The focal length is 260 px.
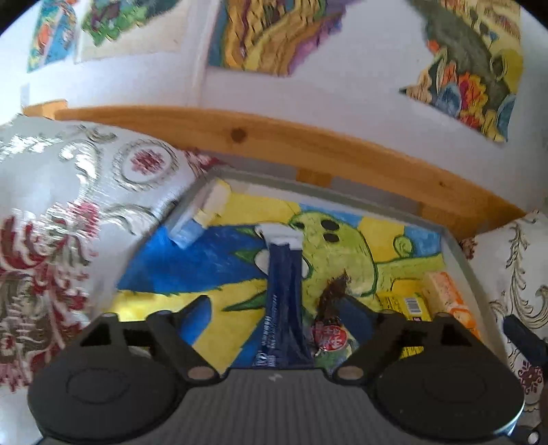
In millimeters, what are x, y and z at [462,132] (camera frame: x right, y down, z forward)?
(310, -176, 312)

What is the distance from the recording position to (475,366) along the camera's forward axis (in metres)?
0.049

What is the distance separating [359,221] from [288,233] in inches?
4.16

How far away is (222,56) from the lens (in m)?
0.301

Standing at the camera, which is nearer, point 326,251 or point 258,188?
point 326,251

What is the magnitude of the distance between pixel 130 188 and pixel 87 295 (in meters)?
0.110

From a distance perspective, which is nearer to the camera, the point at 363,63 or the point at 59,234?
the point at 59,234

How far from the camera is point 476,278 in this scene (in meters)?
0.240

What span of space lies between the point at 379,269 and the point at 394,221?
0.095 m

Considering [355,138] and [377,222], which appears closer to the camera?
[355,138]

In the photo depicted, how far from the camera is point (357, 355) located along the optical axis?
6.8 cm

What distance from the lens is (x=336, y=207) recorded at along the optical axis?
13.15 inches

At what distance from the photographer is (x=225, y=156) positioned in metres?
0.318

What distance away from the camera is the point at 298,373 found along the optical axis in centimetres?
6.0

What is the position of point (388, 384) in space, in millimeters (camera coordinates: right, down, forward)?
(28, 37, 51)

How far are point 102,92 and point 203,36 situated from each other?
223mm

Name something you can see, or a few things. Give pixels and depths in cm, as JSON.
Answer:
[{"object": "patterned cushions", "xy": [62, 219], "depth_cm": 16.8}, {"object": "small red-wrapped candy", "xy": [331, 337], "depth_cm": 18.8}, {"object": "grey tray", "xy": [456, 250], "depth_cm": 29.1}, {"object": "blue packet", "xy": [283, 291], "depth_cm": 20.7}]

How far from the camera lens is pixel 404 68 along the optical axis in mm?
282
